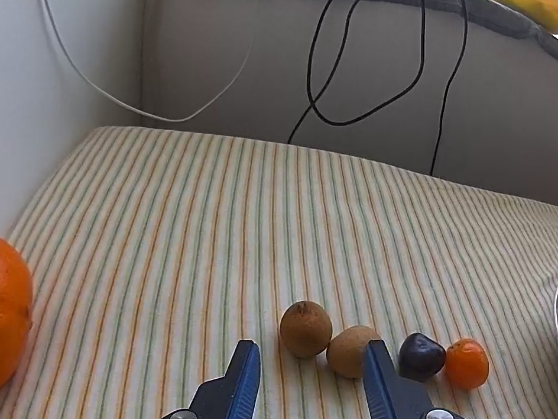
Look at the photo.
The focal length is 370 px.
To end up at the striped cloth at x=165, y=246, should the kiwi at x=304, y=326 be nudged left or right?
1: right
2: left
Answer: 2
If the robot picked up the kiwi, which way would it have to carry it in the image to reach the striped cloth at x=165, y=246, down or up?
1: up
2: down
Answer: 1
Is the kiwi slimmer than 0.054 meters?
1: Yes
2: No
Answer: 1
